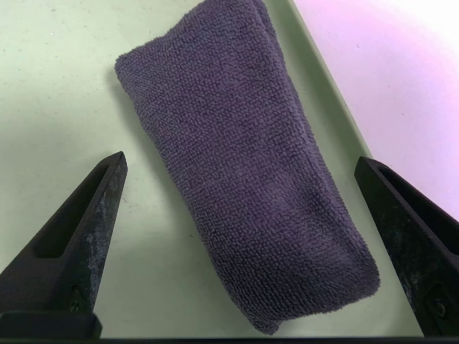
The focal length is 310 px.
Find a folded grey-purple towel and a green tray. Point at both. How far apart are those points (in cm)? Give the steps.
Folded grey-purple towel: at (245, 182), depth ≈ 9.9 cm
Green tray: at (6, 95), depth ≈ 13.7 cm
Difference across the image ≈ 11.0 cm
Depth difference = 13.7 - 9.9 = 3.8 cm
Straight-line distance = √(difference across the image² + depth difference²) = √(11.0² + 3.8²) = 11.6 cm
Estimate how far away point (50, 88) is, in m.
0.14
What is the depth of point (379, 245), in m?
0.14
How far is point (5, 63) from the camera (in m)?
0.14
